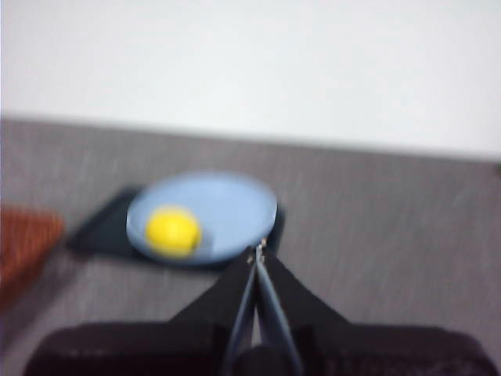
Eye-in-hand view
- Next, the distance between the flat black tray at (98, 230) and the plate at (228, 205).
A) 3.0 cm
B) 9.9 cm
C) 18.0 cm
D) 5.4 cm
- C
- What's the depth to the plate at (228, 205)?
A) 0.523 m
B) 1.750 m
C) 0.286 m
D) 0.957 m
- A
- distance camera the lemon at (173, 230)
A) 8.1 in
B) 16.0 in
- B
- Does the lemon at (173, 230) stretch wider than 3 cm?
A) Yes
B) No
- A
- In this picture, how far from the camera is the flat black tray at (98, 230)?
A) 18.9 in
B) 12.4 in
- A
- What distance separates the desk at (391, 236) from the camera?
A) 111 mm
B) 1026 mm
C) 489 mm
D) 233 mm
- C
